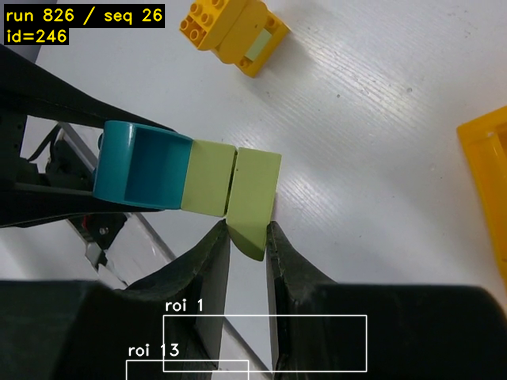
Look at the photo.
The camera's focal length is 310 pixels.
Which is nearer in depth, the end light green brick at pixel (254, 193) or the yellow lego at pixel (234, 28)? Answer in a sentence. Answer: The end light green brick is nearer.
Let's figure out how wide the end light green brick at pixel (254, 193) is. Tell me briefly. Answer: Probably around 0.019 m.
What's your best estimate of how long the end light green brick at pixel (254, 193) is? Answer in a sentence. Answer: My estimate is 0.043 m.
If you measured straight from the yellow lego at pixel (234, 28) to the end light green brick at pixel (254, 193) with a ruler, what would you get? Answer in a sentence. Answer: They're about 0.200 m apart.
